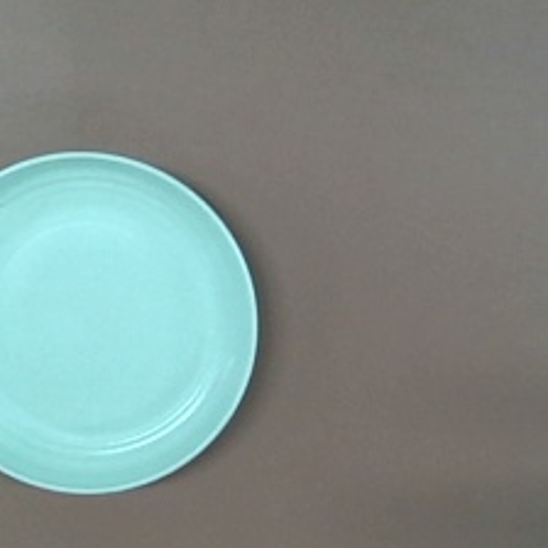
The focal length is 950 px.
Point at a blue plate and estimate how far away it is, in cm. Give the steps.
Pixel: (81, 297)
Endpoints: (83, 155), (83, 492)
Span in the image = 492 - 155 = 337 px
Physical span ~ 19.8 cm
Depth = focal length * physical span / span in the image = 950 * 19.8 / 337 = 55.8 cm
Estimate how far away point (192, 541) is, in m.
0.58
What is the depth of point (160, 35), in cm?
54.0
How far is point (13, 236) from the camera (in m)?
0.55
